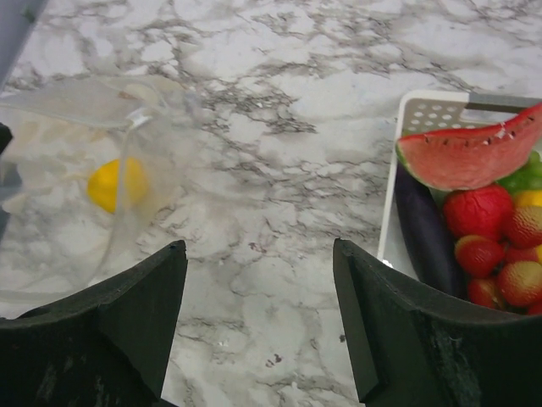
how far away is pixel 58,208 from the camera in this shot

0.489 m.

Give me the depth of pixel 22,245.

0.486 m.

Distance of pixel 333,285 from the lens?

0.392 m.

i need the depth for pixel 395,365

0.076 m.

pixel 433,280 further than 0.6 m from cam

Nope.

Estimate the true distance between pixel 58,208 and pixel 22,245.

0.076 m.

